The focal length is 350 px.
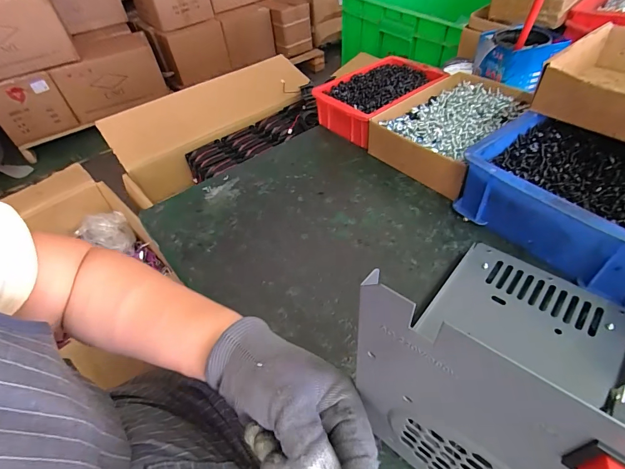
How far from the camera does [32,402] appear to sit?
187 millimetres

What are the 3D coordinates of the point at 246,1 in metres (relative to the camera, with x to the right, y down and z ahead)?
(-0.417, -1.465, 2.206)

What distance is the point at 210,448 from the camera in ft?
1.134

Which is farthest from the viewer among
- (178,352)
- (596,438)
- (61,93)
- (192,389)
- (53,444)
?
(61,93)

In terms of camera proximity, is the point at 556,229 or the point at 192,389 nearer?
the point at 556,229

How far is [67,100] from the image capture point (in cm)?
191.0

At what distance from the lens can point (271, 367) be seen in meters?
0.216

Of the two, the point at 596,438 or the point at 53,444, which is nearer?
the point at 596,438

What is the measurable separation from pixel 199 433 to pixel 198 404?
48 mm

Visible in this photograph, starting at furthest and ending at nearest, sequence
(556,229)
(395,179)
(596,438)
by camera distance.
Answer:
(395,179) → (556,229) → (596,438)

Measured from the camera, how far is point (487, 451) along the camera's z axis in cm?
16.2

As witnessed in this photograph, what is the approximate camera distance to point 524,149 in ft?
1.369

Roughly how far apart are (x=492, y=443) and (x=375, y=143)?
0.422 meters

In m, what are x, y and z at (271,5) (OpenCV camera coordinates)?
(-0.269, -1.490, 2.282)

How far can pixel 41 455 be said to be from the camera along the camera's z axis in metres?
0.180

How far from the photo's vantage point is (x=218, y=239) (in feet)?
1.421

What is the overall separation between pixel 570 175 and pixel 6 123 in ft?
7.648

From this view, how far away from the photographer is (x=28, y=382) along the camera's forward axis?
18.9 cm

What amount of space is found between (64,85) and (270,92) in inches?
61.26

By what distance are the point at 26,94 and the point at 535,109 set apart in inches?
89.20

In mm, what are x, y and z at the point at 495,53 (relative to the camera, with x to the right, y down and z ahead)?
(278, -276, 534)

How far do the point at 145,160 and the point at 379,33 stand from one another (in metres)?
0.703

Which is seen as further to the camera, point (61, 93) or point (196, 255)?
point (61, 93)
